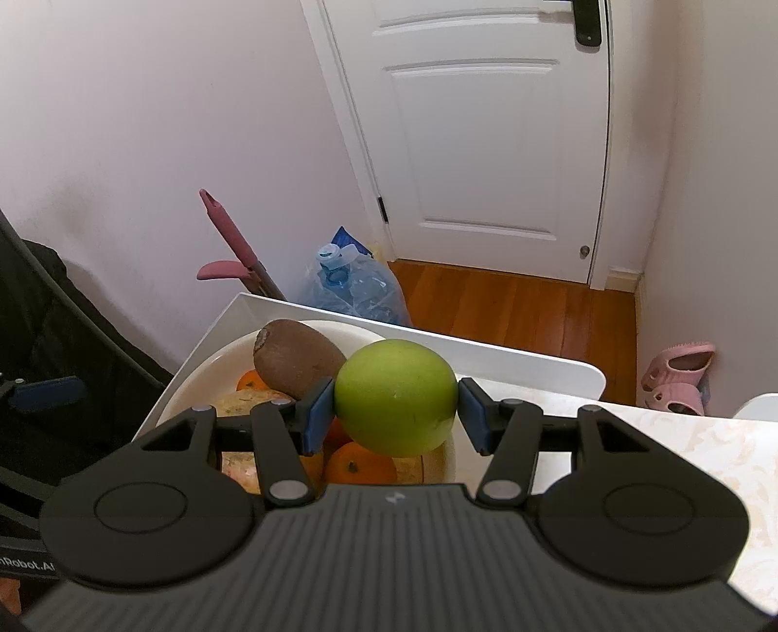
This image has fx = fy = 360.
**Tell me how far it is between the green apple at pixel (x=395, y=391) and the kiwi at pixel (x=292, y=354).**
9.8 cm.

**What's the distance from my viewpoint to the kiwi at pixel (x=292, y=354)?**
19.4 cm.

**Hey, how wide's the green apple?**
4.3 cm.

